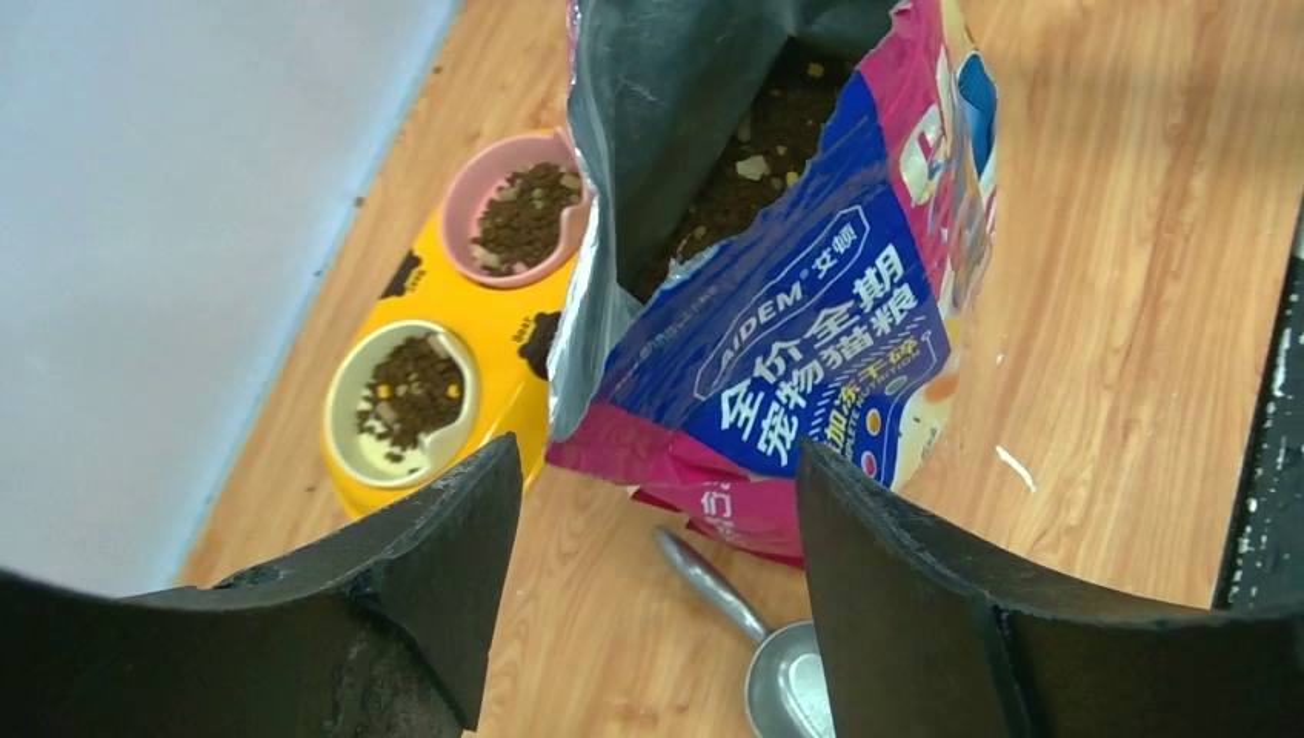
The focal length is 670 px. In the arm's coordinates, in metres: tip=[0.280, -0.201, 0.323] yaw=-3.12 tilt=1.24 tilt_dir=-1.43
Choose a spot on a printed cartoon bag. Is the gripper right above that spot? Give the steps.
Printed cartoon bag: pixel (789, 342)
Where the gripper would land: (752, 513)
Error right in the image ≈ 0.023 m
Error up in the image ≈ 0.048 m
Image right, in the arm's axes = (cos(yaw), sin(yaw)) = (cos(-3.12), sin(-3.12)) = (-1.000, -0.022)
Image up, in the arm's axes = (-sin(yaw), cos(yaw)) = (0.022, -1.000)
Move = error right × image right + error up × image up = 0.023 × (-1.000, -0.022) + 0.048 × (0.022, -1.000) = (-0.022, -0.049) m
New position = tip + move = (0.280, -0.201) + (-0.022, -0.049) = (0.258, -0.250) m
Distance to move = √((-0.022)² + (-0.049)²) = 0.054 m
Lined up (within 0.02 m)? 0.054 ≥ 0.02, so no
